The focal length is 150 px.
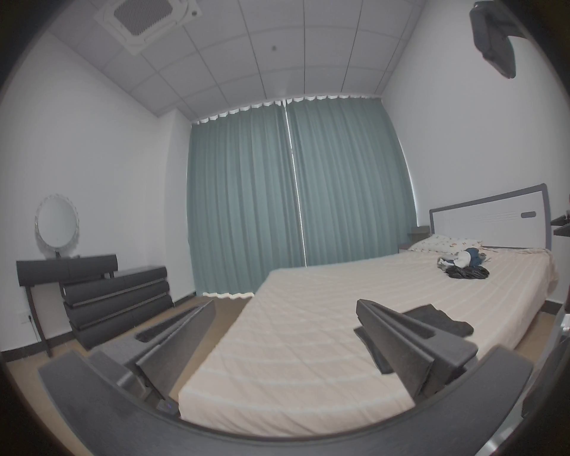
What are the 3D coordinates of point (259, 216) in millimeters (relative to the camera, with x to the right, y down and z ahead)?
(-331, -154, 1985)

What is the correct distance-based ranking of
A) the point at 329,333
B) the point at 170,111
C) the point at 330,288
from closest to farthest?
the point at 329,333 → the point at 330,288 → the point at 170,111

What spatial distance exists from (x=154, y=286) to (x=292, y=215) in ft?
6.158

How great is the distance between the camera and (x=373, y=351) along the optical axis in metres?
0.309

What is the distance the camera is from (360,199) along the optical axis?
1880 millimetres

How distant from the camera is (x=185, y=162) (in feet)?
6.766

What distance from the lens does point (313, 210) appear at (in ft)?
6.324

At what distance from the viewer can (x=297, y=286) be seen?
102.6cm

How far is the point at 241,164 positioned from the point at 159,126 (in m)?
1.574

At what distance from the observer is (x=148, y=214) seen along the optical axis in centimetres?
163.3

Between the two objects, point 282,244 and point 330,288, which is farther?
point 282,244

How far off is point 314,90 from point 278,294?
2759mm

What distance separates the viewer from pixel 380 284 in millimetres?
795

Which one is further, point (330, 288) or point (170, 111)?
point (170, 111)

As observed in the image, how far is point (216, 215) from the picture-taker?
2039 millimetres

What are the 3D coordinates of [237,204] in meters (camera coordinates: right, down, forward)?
(-0.637, -0.312, 2.019)

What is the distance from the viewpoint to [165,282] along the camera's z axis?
1.533m

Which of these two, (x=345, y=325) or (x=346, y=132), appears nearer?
(x=345, y=325)

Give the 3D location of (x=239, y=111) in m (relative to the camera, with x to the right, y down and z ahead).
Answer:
(-0.734, -1.909, 2.103)

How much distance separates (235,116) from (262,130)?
595mm

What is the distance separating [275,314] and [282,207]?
147.6 centimetres

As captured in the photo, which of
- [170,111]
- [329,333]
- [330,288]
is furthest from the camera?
[170,111]

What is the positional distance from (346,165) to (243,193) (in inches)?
57.15
